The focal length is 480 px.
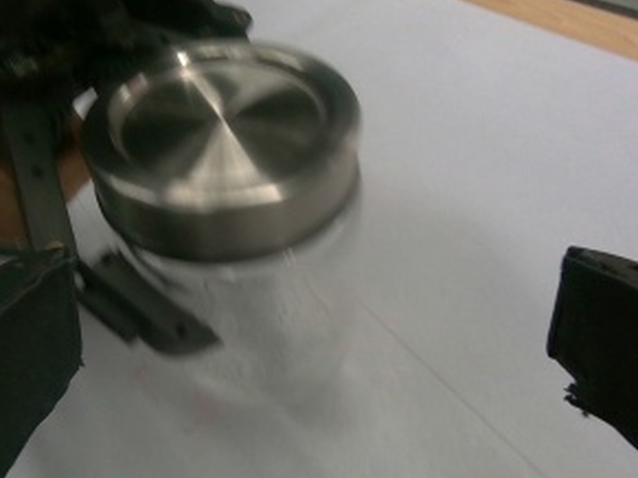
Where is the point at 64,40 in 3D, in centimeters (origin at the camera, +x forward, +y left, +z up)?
(12.6, 7.2, 5.6)

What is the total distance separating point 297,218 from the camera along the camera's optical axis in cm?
10.6

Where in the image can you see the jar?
(244, 290)

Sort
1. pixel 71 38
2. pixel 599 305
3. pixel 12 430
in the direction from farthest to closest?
pixel 71 38 > pixel 599 305 > pixel 12 430

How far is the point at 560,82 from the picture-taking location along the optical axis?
0.380 m

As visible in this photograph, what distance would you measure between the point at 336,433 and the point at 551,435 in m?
0.092

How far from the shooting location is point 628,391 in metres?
0.081

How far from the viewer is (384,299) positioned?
0.261 metres

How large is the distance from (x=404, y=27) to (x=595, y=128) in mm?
191

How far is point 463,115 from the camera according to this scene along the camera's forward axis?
14.13 inches

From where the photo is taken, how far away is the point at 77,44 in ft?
0.422

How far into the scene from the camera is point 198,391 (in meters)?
0.231

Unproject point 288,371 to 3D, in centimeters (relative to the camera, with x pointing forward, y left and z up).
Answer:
(23.7, 1.6, -6.6)

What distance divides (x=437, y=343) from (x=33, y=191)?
0.195 meters

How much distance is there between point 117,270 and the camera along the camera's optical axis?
0.389ft

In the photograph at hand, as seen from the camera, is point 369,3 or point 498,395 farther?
point 369,3

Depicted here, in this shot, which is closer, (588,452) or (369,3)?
(588,452)

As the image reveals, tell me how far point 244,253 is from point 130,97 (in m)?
0.052
